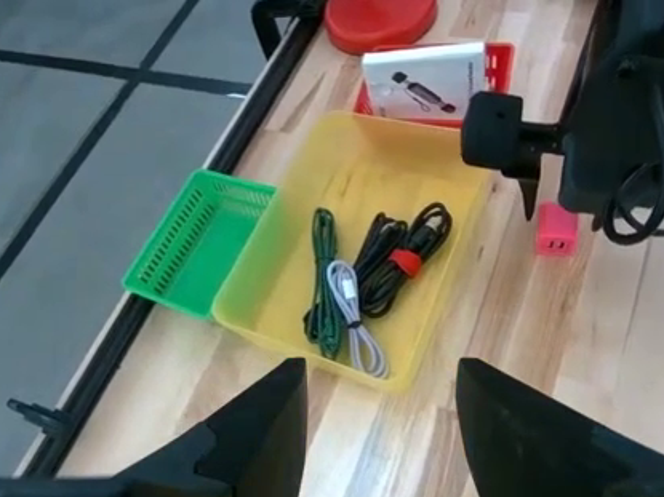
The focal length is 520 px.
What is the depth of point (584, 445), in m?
0.068
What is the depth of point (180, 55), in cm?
220.0
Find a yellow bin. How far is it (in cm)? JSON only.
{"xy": [375, 165], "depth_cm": 57.9}
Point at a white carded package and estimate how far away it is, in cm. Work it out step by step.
Pixel: (424, 80)
Opposite edges: (369, 89), (485, 79)
Size in the image = √((485 − 369)² + (89 − 79)²) = 116 px
Physical size ≈ 11.5 cm
Distance from the camera = focal length × physical size ÷ size in the image = 520 × 11.5 ÷ 116 = 51.6 cm
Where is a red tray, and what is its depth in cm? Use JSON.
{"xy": [500, 50], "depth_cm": 54.5}
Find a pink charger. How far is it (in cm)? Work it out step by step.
Pixel: (552, 242)
Opposite edges: (556, 203), (556, 254)
Size in the image = 254 − 203 = 51 px
Physical size ≈ 4.7 cm
Distance from the camera = focal length × physical size ÷ size in the image = 520 × 4.7 ÷ 51 = 47.9 cm
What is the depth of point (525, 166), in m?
0.392
